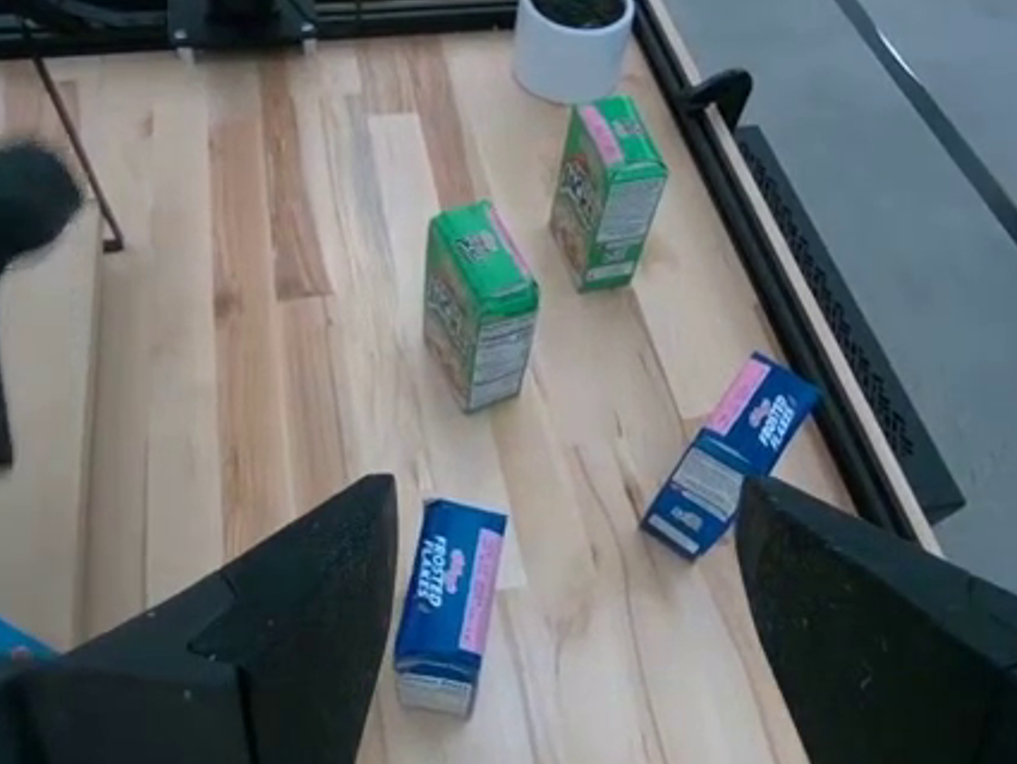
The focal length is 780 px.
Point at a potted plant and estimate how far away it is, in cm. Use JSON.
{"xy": [573, 5], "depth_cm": 66.2}
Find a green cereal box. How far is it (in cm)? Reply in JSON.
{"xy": [482, 288], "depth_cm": 43.1}
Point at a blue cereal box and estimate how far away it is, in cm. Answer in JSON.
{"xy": [738, 446], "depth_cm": 39.2}
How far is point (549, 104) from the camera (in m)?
0.70
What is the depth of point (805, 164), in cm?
208.0
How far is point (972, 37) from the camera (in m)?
2.49
